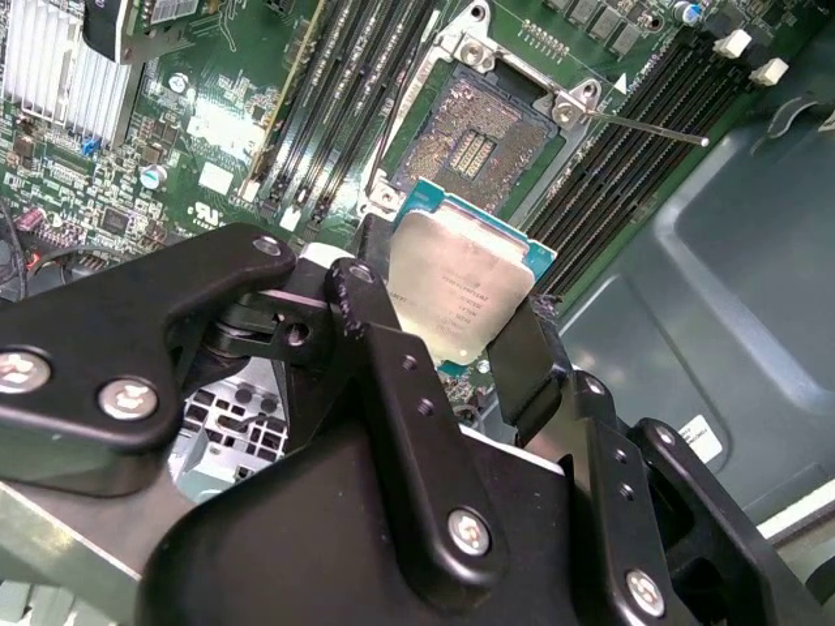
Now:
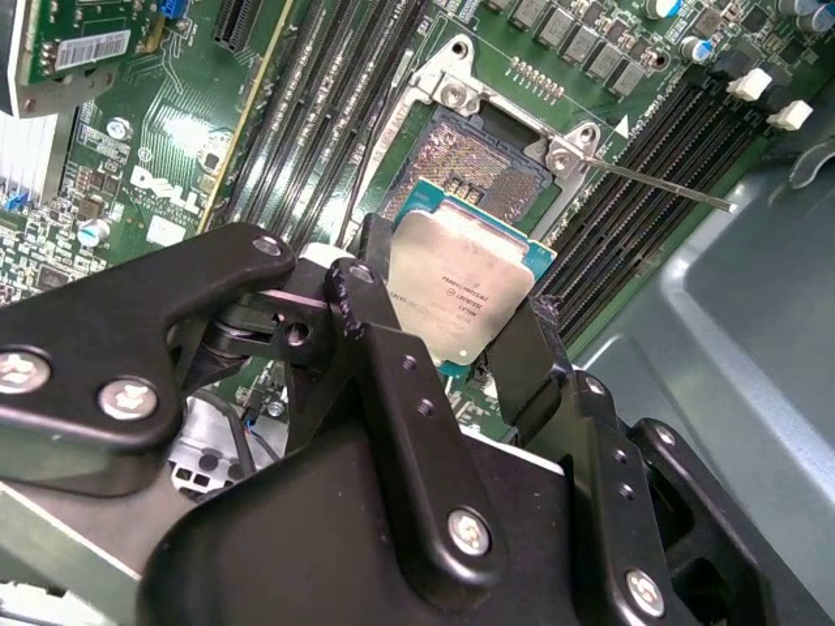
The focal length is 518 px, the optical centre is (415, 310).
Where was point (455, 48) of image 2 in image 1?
[474, 12]
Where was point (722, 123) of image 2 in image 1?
[709, 79]
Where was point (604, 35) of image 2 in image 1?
[605, 0]
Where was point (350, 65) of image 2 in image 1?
[382, 26]
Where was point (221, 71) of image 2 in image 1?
[269, 31]
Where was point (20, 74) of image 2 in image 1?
[127, 26]
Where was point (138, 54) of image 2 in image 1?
[202, 14]
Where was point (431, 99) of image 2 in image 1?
[452, 57]
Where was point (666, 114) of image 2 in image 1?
[659, 71]
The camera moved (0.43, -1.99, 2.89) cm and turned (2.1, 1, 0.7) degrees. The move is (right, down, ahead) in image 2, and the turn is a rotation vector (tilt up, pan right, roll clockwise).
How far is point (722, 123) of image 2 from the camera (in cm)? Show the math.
Same point in image 1: (709, 79)
Lens distortion: small
With the camera's turn undone = (709, 79) rotated by (-2.1, -1, -0.7) degrees = (690, 100)
Shift in x = 690 − 722 = -32 px
Pixels from centre = 690 − 415 = 275 px
Depth = (focal length × move right − pixels from centre × move ahead) ÷ shift = (518 × 0.43 − 275 × 2.89) ÷ (-32) = (222.74 − 794.75) ÷ (-32) = -572.01 ÷ (-32) = 17.9 cm
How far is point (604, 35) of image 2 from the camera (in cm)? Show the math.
Same point in image 1: (605, 0)
Lens distortion: small
With the camera's turn undone = (605, 0) rotated by (-2.1, -1, -0.7) degrees = (587, 25)
Shift in x = 587 − 604 = -17 px
Pixels from centre = 587 − 415 = 172 px
Depth = (focal length × move right − pixels from centre × move ahead) ÷ shift = (518 × 0.43 − 172 × 2.89) ÷ (-17) = (222.74 − 497.08) ÷ (-17) = -274.34 ÷ (-17) = 16.1 cm
